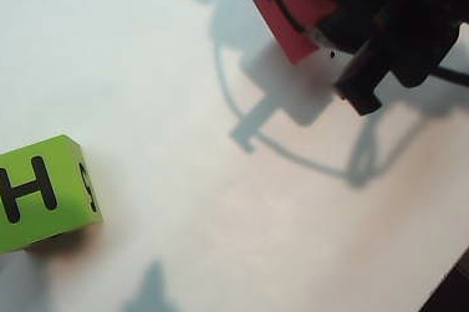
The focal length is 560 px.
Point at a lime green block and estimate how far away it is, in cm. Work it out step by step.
Pixel: (36, 190)
Opposite edges: (22, 147), (51, 236)
Span in pixels = √((51 - 22)² + (236 - 147)²) = 94 px
Physical span ≈ 5.1 cm
Distance = focal length × physical span / span in pixels = 560 × 5.1 / 94 = 30.4 cm
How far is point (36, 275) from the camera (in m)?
0.347
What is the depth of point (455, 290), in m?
0.965
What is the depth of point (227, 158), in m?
0.373
